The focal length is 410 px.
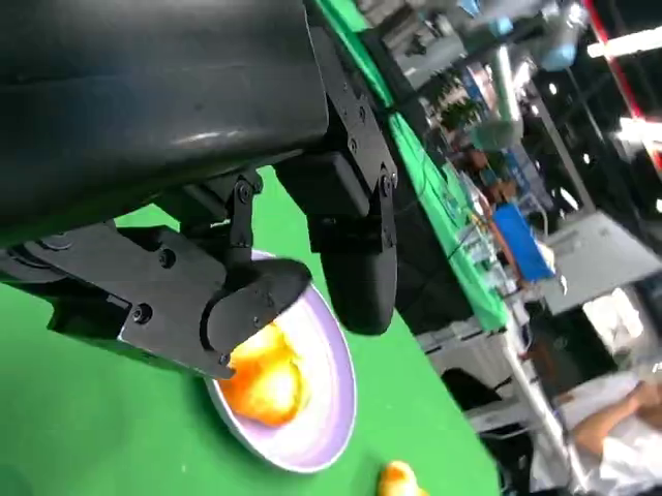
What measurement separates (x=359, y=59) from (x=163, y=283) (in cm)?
104.5

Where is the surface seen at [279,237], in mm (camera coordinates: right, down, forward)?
(-68, -15, 494)

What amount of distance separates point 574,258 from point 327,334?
141.5cm

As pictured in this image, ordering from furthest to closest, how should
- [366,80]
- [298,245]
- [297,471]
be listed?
[366,80], [298,245], [297,471]

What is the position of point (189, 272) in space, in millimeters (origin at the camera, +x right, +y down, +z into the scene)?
(-36, 6, 101)

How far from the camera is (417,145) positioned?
1223mm

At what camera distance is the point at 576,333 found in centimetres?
140.1

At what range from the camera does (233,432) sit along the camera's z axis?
0.282 m

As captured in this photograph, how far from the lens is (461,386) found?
1567mm

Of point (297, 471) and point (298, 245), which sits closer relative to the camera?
point (297, 471)

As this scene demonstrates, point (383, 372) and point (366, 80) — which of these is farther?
point (366, 80)

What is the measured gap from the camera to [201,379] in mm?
295

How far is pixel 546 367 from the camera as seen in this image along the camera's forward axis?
1404 mm

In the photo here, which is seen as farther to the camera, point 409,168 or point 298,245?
point 409,168

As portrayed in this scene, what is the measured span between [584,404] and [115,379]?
62.33 inches

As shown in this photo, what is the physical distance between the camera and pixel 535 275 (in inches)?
44.65

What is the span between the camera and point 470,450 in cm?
66.5

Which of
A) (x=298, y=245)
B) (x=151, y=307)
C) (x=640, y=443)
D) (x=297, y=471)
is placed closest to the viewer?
(x=151, y=307)

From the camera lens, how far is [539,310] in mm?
1441

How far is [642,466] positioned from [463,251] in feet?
3.156

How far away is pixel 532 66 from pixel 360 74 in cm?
108.5

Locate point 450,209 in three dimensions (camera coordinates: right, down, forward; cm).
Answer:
(34.0, -12.1, 121.8)
